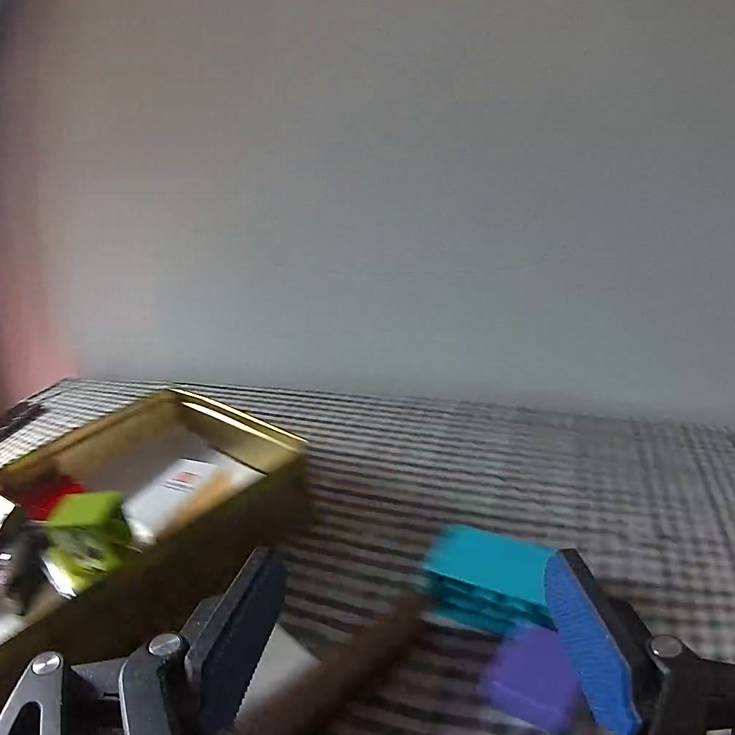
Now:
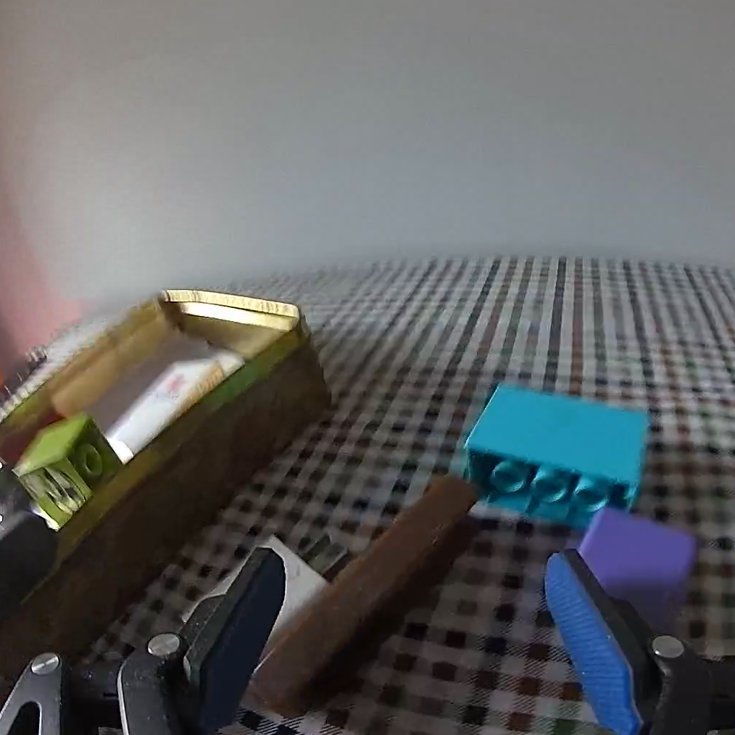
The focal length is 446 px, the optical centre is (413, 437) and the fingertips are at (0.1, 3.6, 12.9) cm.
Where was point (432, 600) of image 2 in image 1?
[391, 680]
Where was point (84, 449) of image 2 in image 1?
[114, 522]
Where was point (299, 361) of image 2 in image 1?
[294, 481]
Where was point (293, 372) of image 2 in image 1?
[289, 490]
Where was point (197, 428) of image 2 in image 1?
[207, 522]
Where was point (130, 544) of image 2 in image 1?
[143, 607]
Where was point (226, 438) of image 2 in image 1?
[231, 536]
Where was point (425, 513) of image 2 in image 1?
[390, 616]
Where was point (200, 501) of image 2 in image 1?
[203, 582]
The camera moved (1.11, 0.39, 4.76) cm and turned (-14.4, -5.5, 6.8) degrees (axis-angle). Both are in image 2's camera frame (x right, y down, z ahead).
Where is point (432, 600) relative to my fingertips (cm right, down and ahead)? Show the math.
Match in image 1: (391, 680)
Lens distortion: too large to triangulate
Depth ≈ 13.7 cm
Right of the camera ≈ 0.6 cm
Down from the camera ≈ 5.3 cm
Offset = (right, down, depth) - fingertips = (0.6, 5.3, 13.7) - (0.1, 3.6, 12.9) = (0.5, 1.7, 0.8) cm
Would the fingertips close on that exact spot? maybe
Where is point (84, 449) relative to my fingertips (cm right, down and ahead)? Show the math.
Match in image 1: (114, 522)
Lens distortion: too large to triangulate
Depth ≈ 14.6 cm
Right of the camera ≈ -13.5 cm
Down from the camera ≈ 0.5 cm
Offset = (right, down, depth) - fingertips = (-13.5, 0.5, 14.6) - (0.1, 3.6, 12.9) = (-13.6, -3.1, 1.7) cm
Would the fingertips close on that exact spot? no
